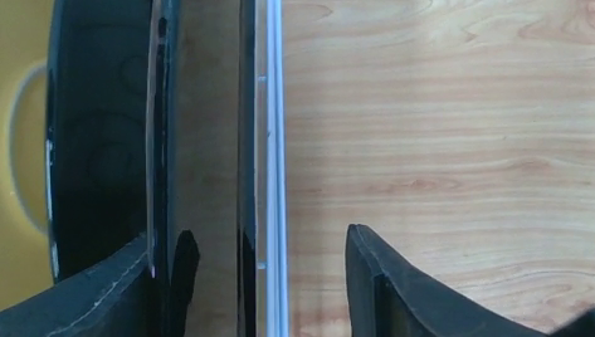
Give me the depth of the spot at pixel 521,19.

32.8 centimetres.

camera to the spot at pixel 570,229 distance pls

30.7 centimetres.

I want the one farther from the camera, the spot at pixel 560,54 or the spot at pixel 195,306.

The spot at pixel 560,54.

The spot at pixel 0,64 or the spot at pixel 213,73, which one's closer?

The spot at pixel 213,73.

Estimate the camera's range to the spot at pixel 29,131.

21.8 centimetres.

